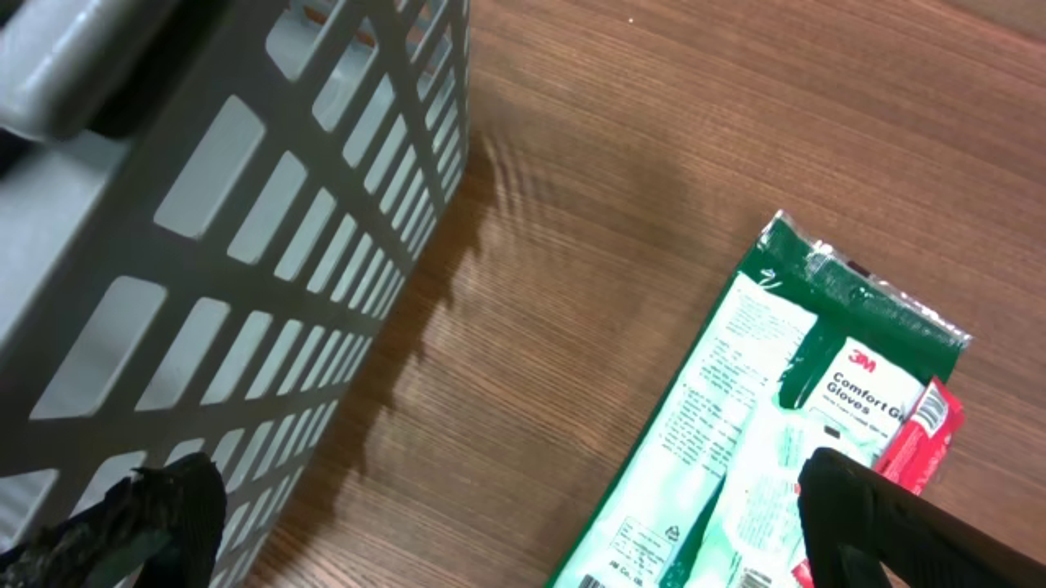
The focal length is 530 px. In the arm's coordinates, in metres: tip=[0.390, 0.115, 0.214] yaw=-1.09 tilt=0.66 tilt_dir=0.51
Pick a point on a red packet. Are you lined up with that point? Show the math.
Red packet: at (909, 463)
Spot straight below the gripper: (532, 427)
Error right in the image ≈ 0.208 m
Error up in the image ≈ -0.018 m
Image right, in the arm's axes = (cos(yaw), sin(yaw)) = (cos(-1.09), sin(-1.09)) = (0.462, -0.887)
Image up, in the arm's axes = (-sin(yaw), cos(yaw)) = (0.887, 0.462)
Move = error right · image right + error up · image up = 0.208 · (0.462, -0.887) + (-0.018) · (0.887, 0.462) = (0.080, -0.193) m
Target = tip + move = (0.390, 0.115) + (0.080, -0.193) = (0.470, -0.078) m
Distance to move = √(0.080² + (-0.193)²) = 0.209 m
Lined up (within 0.02 m)? 0.209 ≥ 0.02, so no
